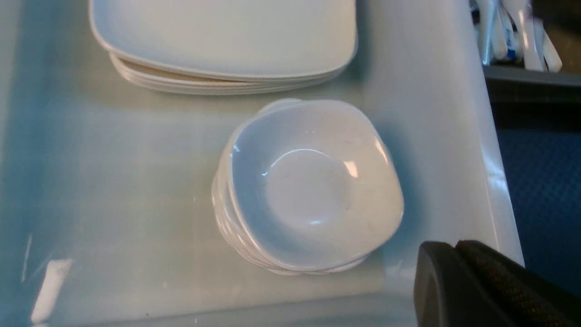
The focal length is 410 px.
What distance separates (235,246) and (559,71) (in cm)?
45.2

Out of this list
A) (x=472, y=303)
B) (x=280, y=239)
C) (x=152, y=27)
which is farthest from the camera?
(x=152, y=27)

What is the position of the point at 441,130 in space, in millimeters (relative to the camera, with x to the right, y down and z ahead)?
(117, -30, 321)

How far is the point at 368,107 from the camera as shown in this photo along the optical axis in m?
0.435

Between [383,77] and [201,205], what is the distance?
21.5 cm

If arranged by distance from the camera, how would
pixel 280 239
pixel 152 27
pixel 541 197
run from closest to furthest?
pixel 280 239, pixel 152 27, pixel 541 197

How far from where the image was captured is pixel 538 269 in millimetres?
442

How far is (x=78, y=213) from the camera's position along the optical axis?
0.352 metres

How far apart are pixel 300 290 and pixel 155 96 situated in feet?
0.756

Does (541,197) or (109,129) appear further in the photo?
(541,197)

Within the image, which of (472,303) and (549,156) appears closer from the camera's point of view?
(472,303)

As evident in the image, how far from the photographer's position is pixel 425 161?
341 mm

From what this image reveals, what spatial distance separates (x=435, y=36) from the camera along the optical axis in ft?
1.085

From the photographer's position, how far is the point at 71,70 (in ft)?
1.262

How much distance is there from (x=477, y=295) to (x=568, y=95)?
0.479 meters

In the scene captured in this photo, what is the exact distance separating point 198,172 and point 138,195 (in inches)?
2.23

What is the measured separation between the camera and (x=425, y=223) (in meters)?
0.345

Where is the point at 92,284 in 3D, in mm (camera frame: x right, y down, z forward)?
(-164, 96, 339)

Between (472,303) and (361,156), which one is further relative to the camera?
(361,156)

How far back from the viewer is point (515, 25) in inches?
19.35

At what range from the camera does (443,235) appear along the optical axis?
0.326 m

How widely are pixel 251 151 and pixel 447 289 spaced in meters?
0.228

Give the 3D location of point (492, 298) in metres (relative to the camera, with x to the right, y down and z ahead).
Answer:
(0.044, 0.028, 0.090)
